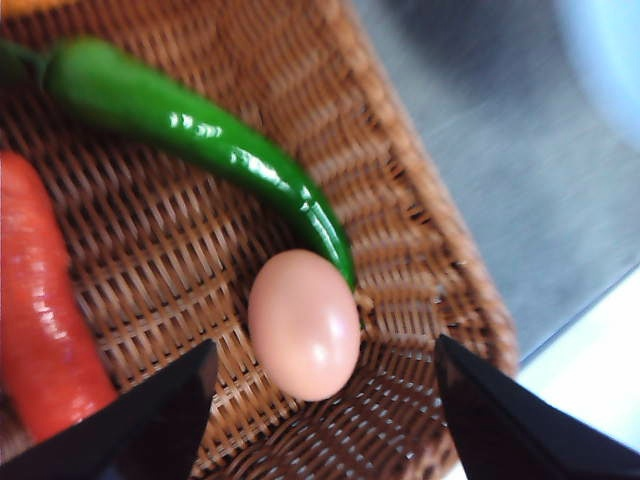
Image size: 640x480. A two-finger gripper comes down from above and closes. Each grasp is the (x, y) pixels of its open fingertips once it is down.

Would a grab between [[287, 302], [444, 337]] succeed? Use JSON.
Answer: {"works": false, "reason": "finger_hits_object"}

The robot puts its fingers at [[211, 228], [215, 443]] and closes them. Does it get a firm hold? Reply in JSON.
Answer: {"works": false, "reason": "misses"}

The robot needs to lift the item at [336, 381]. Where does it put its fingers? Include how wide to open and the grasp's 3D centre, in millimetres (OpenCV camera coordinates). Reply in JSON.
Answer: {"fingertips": [[187, 323], [376, 320]], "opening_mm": 86, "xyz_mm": [-18, 36, 199]}

